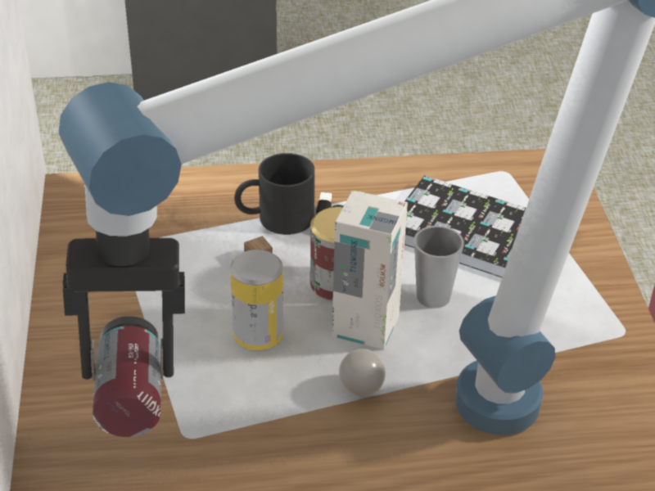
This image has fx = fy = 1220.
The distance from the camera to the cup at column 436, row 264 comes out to 1.6 m.
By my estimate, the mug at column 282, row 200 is 1.7 m from the camera.
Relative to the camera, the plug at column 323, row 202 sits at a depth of 1.8 m.
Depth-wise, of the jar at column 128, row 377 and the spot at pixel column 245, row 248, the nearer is the jar at column 128, row 377.
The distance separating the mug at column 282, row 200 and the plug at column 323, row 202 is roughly 0.1 m.
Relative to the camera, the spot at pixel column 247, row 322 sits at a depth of 1.5 m.
